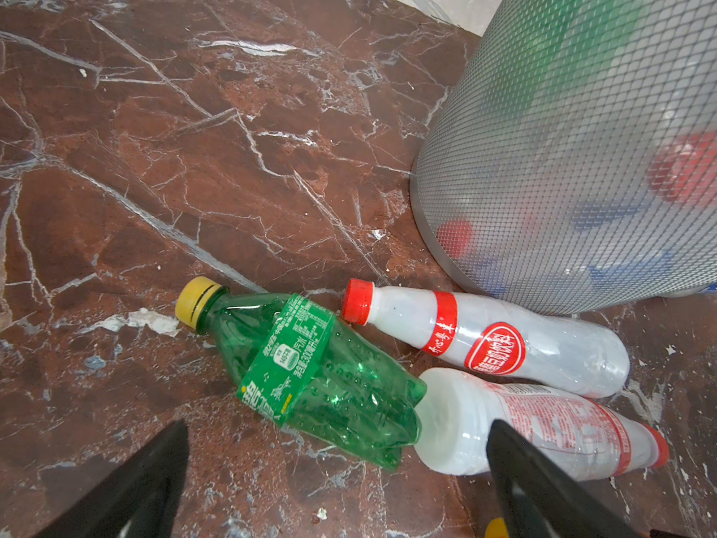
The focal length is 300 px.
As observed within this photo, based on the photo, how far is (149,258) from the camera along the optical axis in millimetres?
203

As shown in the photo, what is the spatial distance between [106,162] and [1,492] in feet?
0.65

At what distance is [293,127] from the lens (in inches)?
11.25

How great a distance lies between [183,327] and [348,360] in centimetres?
11.3

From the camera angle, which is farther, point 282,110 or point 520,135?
point 282,110

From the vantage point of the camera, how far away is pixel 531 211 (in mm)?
198

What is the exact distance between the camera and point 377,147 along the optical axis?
0.31m

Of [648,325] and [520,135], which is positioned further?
[648,325]

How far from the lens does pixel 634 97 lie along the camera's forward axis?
0.14 metres

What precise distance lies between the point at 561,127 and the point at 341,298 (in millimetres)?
167

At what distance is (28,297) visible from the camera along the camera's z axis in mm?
171

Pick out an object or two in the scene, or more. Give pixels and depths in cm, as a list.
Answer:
- green bottle (308, 373): 17.3 cm
- bin (583, 162): 16.4 cm

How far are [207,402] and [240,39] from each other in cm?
32.8

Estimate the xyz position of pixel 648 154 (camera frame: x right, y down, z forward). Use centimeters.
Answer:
(12.9, -4.8, 14.5)

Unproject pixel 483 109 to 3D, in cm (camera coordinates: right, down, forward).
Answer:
(8.2, -9.9, 20.6)

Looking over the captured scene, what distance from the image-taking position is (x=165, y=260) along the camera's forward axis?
20.5 cm

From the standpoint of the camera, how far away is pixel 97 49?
0.25m
